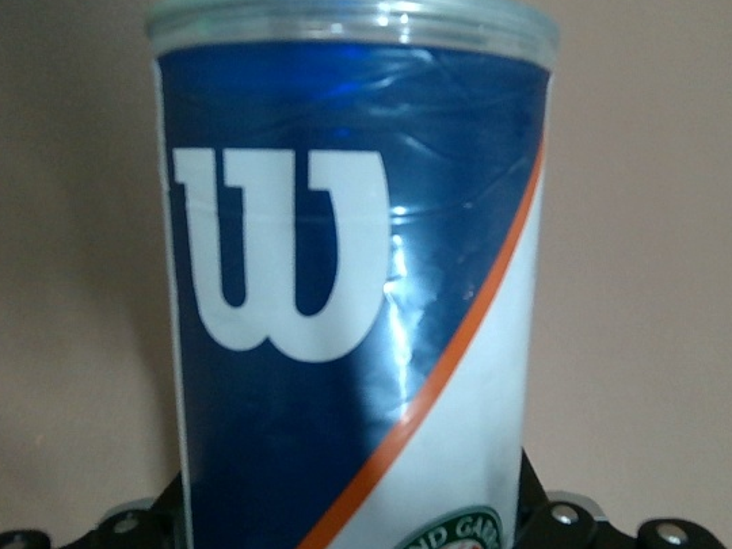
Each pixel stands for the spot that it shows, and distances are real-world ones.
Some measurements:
Kindly provide the distance between point 476,344 and point 700,90. Don't use digits. -> Twenty-one centimetres.
How far does point 700,90 lie from the point of view of this shot? Don't use digits. -> Twenty-two centimetres.
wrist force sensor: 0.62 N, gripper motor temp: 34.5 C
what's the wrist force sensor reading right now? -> The wrist force sensor reads 0.62 N.
depth from camera for the can at 351,275
Don't use digits. -> Eight centimetres.
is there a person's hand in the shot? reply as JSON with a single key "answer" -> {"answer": "no"}
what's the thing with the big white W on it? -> a Wilson tennis ball can
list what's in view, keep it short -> labelled cylindrical container, black gripper parts, plain wall
